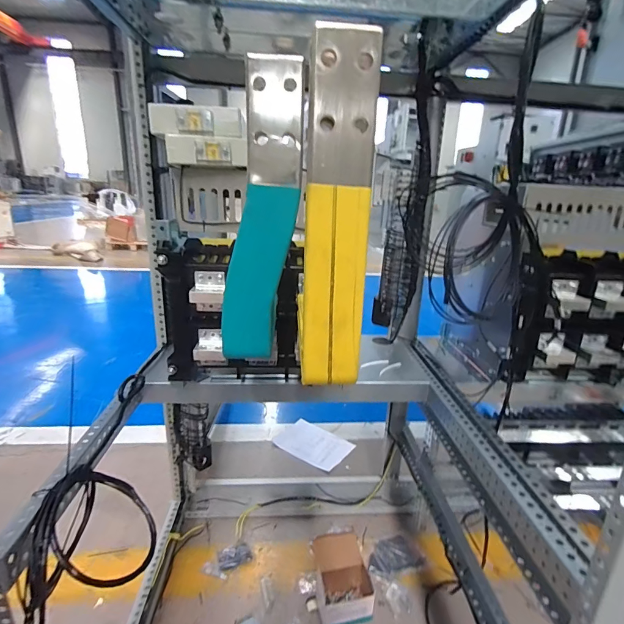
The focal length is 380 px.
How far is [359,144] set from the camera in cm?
34.7

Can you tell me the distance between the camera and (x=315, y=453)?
1568mm

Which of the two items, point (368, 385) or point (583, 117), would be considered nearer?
point (368, 385)

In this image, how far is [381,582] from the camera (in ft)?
3.364

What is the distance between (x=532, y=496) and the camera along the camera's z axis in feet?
1.792

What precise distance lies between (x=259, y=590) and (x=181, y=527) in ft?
1.105

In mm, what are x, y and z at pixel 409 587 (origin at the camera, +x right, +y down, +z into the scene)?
(262, 737, 1014)

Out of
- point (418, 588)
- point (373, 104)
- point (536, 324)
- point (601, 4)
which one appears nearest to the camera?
point (373, 104)

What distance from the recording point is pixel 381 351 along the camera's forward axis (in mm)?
1056

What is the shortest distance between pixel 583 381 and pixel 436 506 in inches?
18.57

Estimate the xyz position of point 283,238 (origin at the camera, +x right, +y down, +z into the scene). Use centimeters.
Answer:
(-3.1, -8.3, 43.7)

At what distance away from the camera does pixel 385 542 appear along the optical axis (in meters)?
1.153

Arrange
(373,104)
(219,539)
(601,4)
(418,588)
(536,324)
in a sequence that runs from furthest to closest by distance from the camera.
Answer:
(601,4) → (219,539) → (418,588) → (536,324) → (373,104)

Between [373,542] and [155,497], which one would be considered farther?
[155,497]

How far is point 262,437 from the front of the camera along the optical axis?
1.648 meters

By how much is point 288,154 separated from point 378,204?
0.579 meters

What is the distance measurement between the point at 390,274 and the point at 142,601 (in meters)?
0.984

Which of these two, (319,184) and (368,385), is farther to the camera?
(368,385)

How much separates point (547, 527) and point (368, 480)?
91.3 cm

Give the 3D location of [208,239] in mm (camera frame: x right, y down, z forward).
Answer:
(-204, -144, 764)

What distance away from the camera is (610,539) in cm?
37.6

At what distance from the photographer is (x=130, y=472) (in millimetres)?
1497

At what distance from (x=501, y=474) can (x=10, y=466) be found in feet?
5.859
